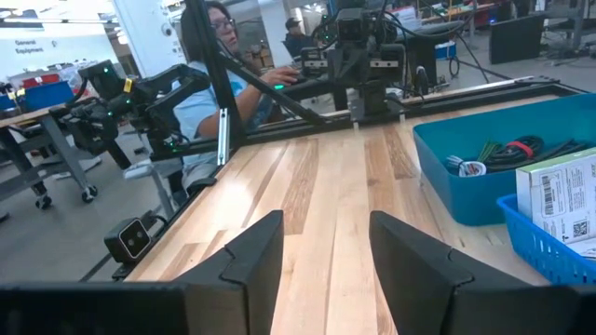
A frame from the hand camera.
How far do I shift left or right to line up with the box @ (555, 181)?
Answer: Approximately 20.0 centimeters right.
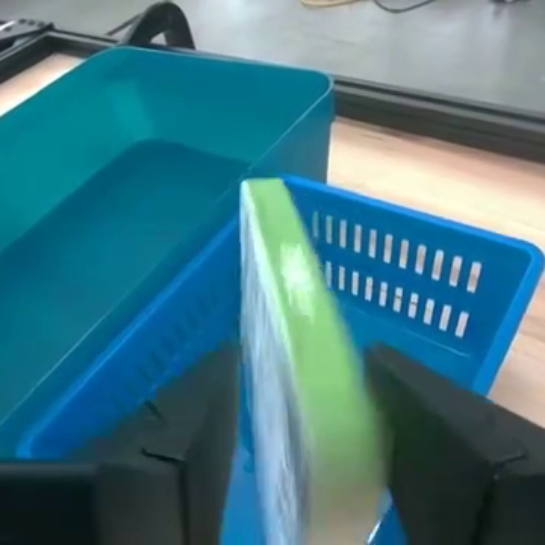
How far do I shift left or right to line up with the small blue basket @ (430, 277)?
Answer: Approximately 6.0 centimeters right.
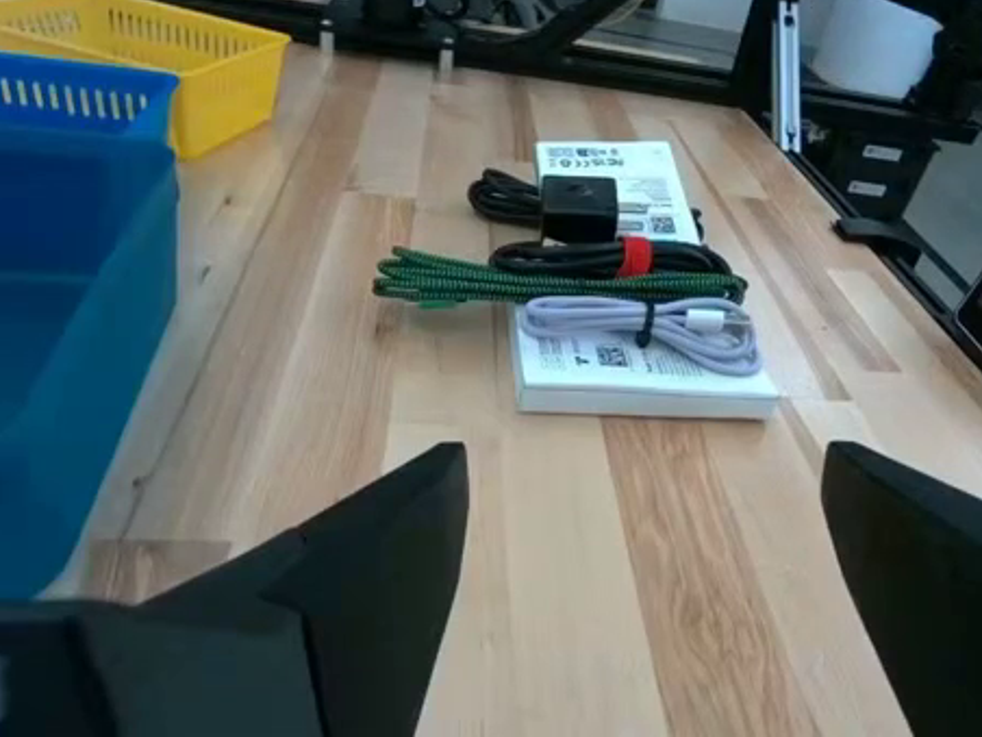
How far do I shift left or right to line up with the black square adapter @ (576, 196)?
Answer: Approximately 1.9 centimeters left.
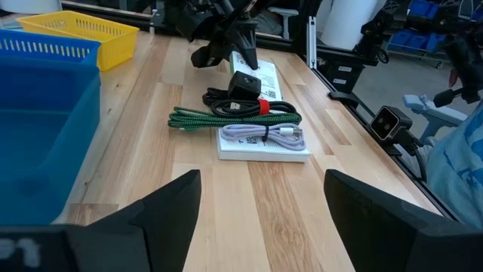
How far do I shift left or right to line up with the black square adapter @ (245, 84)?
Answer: Approximately 0.8 centimeters left.
